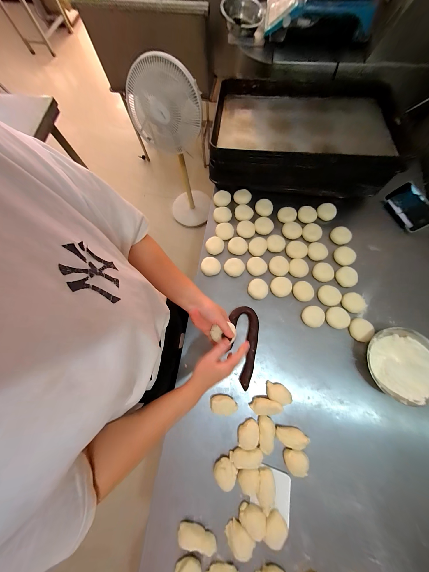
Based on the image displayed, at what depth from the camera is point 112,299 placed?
0.726ft

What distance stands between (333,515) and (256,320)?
1.621 ft

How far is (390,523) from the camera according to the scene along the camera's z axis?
42.2cm

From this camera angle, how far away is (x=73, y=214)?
8.40 inches

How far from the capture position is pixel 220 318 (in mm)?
415

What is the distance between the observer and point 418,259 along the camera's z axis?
2.022 feet

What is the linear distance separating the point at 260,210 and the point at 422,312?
603mm

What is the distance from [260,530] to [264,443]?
6.56 inches

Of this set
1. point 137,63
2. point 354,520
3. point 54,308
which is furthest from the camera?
point 137,63

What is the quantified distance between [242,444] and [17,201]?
629mm

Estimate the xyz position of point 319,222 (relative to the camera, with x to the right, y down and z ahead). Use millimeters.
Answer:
(377, -227, 667)

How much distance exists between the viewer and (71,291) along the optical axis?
189 millimetres

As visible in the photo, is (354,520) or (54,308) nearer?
(54,308)

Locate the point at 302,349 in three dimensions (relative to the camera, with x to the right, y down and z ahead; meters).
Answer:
(0.261, 0.189, 0.552)

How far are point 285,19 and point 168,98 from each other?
577 mm

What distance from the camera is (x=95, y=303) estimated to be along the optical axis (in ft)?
0.673

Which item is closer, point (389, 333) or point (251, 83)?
point (389, 333)

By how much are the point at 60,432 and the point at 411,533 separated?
0.773 meters

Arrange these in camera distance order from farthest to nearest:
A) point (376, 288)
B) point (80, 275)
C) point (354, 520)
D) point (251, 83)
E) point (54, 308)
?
point (251, 83)
point (376, 288)
point (354, 520)
point (80, 275)
point (54, 308)

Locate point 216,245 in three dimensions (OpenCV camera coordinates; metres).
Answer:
(0.007, -0.139, 0.641)

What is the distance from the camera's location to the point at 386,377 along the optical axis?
0.511 metres

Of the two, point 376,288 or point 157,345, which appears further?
point 376,288

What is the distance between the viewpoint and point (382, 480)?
1.569 ft
